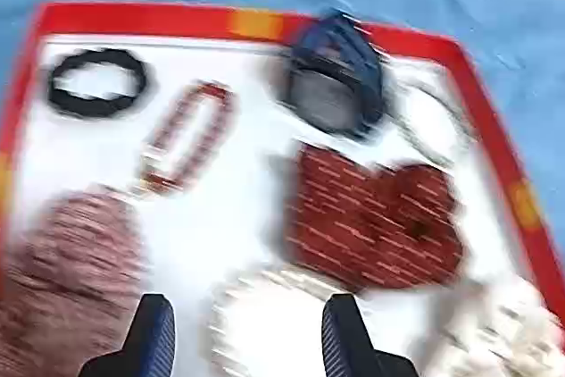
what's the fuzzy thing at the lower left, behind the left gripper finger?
a fluffy dusty-pink bunched item, maybe a scrunchie
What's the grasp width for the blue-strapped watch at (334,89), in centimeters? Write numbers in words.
six centimetres
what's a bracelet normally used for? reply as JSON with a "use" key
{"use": "worn around the wrist as jewelry"}
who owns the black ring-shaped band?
Can't tell who owns it from a photo.
